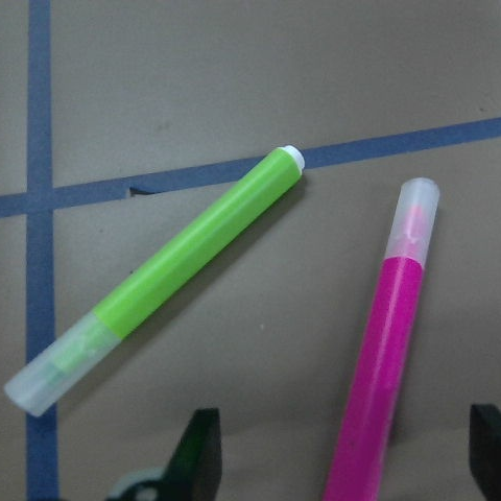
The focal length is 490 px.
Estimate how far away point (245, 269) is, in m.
0.19
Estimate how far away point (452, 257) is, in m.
0.19
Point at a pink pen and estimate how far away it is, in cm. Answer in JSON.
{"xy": [354, 475], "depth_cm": 15.2}
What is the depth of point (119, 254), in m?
0.19
